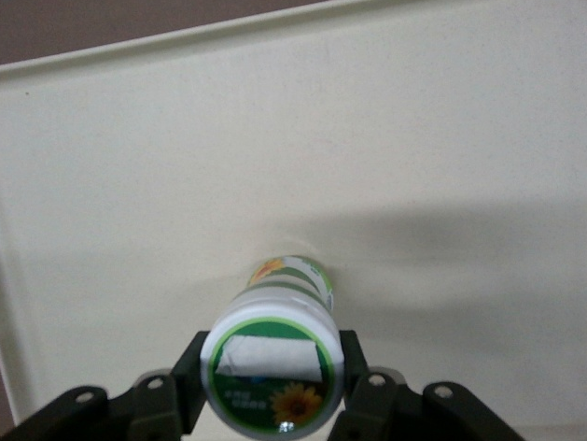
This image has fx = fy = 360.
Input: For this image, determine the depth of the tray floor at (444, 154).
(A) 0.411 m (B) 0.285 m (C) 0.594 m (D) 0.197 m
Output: (D)
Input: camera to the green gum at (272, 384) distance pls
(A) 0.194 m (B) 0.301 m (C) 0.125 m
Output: (C)
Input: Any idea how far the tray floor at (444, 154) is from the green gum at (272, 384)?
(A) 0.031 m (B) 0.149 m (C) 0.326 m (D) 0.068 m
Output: (B)
